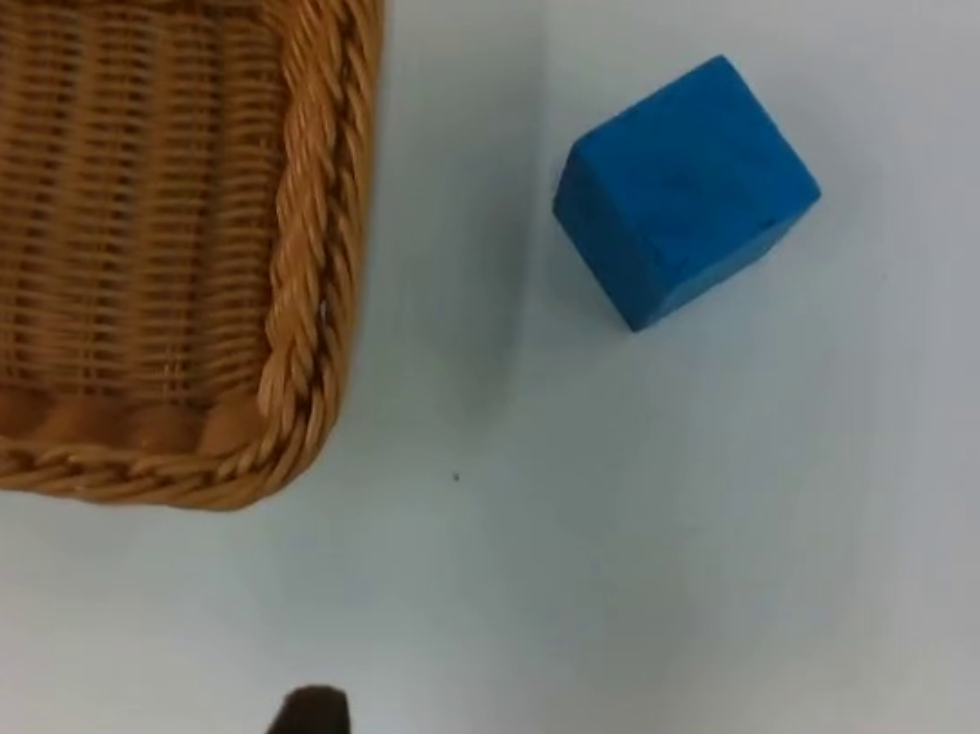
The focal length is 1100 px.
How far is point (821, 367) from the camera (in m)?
0.345
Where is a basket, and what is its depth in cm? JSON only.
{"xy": [310, 326], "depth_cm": 28.3}
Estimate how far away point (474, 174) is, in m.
0.355
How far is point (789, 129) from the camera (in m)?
0.356
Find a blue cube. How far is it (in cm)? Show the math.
Location: (686, 190)
Endpoints: (580, 256), (776, 126)
Span in pixels = √((776 − 580)² + (256 − 126)²) = 235 px
Real span ≈ 6.7 cm
Distance = focal length × real span ÷ span in pixels = 1100 × 6.7 ÷ 235 = 31.4 cm
